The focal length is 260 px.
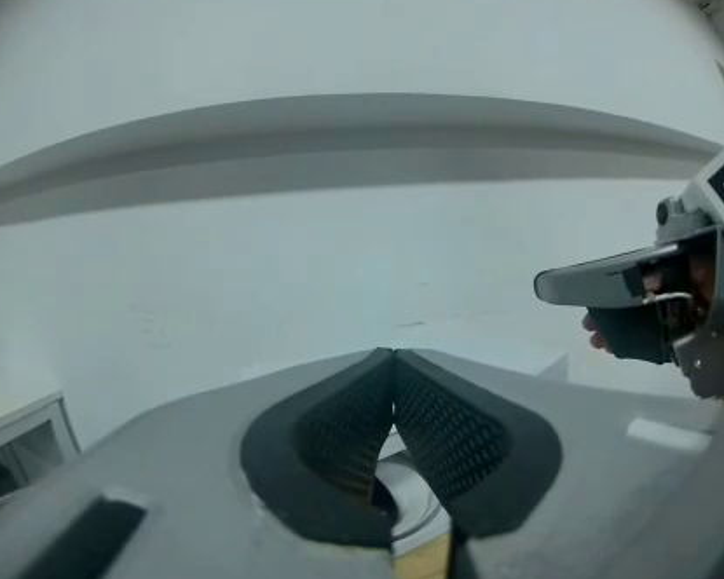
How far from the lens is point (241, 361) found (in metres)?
0.621

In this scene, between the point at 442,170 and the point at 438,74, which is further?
the point at 442,170

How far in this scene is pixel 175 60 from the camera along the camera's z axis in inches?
14.25

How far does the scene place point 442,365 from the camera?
98 millimetres

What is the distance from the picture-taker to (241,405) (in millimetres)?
77

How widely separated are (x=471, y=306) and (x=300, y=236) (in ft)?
1.459

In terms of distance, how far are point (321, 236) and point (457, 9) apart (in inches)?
24.75

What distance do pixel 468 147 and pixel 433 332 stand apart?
1.577ft

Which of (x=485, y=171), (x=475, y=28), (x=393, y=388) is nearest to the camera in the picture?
(x=393, y=388)

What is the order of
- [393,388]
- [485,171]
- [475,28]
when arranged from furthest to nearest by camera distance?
1. [485,171]
2. [475,28]
3. [393,388]

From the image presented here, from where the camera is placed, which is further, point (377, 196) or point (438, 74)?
point (377, 196)

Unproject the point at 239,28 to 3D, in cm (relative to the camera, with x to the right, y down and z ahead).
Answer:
(-27.7, -51.3, 35.5)

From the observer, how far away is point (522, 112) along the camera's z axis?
18.21 inches

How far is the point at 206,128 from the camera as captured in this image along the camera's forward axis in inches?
18.78

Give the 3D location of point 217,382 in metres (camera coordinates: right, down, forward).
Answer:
(-0.351, 0.238, 0.625)

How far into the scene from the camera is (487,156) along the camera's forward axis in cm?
57.8

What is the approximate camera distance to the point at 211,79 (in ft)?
1.237

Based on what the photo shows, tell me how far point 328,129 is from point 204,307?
0.518 metres

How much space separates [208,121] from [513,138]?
772 millimetres

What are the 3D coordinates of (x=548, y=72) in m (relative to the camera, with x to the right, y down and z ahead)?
(0.443, -0.496, 0.391)

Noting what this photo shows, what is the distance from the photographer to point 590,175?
1.963 ft

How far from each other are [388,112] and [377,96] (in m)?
0.076
